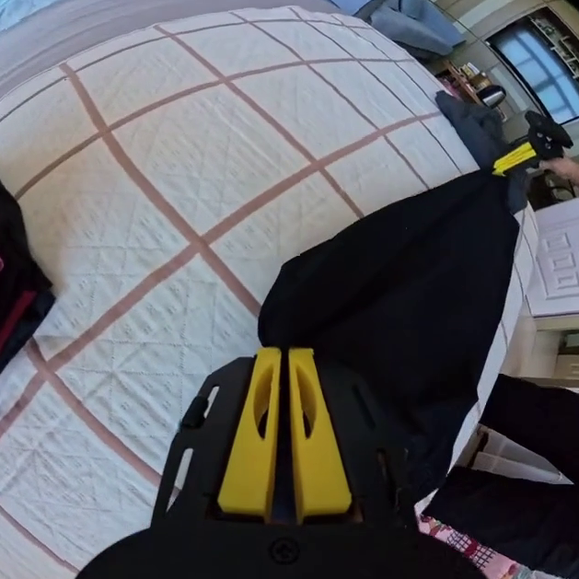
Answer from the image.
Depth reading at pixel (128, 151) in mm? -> 244 mm
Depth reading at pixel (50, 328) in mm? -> 172 mm
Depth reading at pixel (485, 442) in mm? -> 1180 mm
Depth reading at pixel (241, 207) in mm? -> 267 mm
